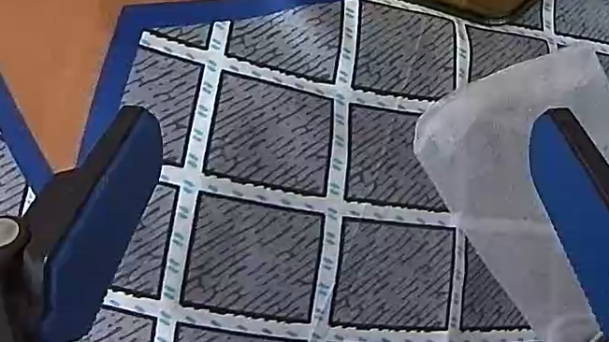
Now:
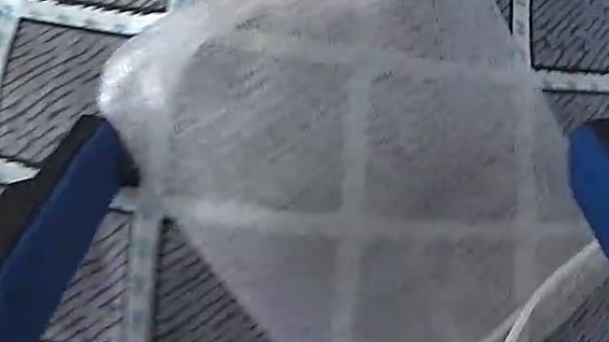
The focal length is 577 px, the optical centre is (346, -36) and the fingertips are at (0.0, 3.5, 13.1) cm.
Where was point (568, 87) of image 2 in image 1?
out of view
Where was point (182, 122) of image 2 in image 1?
[469, 172]
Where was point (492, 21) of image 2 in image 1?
out of view
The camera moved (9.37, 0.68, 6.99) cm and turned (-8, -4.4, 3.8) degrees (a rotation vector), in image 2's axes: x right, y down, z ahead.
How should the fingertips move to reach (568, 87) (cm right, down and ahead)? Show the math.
In image 1: out of view, so can't triangulate
Depth by eye ≈ 14.1 cm
Right of the camera ≈ 5.8 cm
Down from the camera ≈ 3.2 cm
From the fingertips = (right, down, depth) - fingertips = (5.8, 3.2, 14.1) - (0.0, 3.5, 13.1) = (5.8, -0.3, 1.0) cm
If I closed now, would that point be between the fingertips? no
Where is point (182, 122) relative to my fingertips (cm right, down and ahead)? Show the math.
In image 1: (469, 172)
Lens distortion: noticeable, but triangulation still works here
Corrected for the turn = (469, 172) rotated by (8, 4.4, -3.8) degrees = (521, 78)
Disparity in x = 521 - 182 = 339 px
Pixels from centre = 521 - 346 = 175 px
Depth = (focal length × move right - pixels from centre × move ahead) / disparity = (577 × 9.37 - 175 × 6.99) / 339 = (5406.49 - 1223.25) / 339 = 4183.24 / 339 = 12.3 cm
Right of the camera ≈ -3.7 cm
Down from the camera ≈ 3.6 cm
From the fingertips = (right, down, depth) - fingertips = (-3.7, 3.6, 12.3) - (0.0, 3.5, 13.1) = (-3.7, 0.1, -0.8) cm
If I closed now, would that point be between the fingertips? maybe
